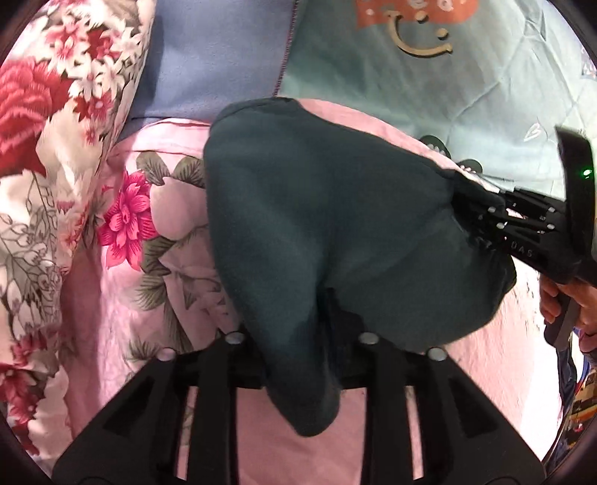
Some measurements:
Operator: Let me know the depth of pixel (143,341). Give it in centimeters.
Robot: ~10.4 centimeters
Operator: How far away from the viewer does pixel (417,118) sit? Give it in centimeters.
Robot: ~25.2 centimeters
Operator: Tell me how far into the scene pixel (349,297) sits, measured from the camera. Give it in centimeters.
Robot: ~13.2 centimeters
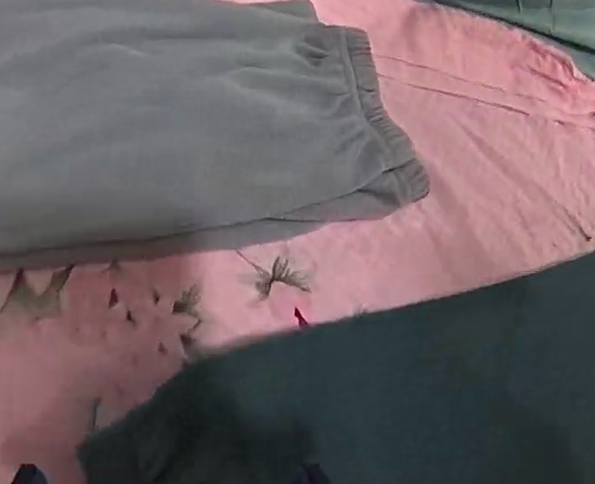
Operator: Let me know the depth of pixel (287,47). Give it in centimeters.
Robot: ~27.4 centimeters
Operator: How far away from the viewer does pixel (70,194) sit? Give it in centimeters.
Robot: ~19.9 centimeters
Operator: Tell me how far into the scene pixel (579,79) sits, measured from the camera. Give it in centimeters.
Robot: ~46.1 centimeters
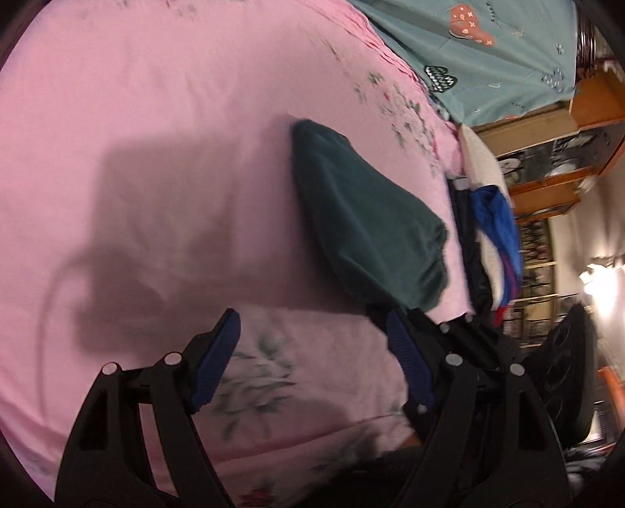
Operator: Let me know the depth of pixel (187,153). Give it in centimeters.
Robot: ~13.5 centimeters
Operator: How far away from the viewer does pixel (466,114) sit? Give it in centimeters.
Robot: ~67.3 centimeters
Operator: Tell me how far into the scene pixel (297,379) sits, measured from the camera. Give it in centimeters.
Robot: ~16.8 centimeters
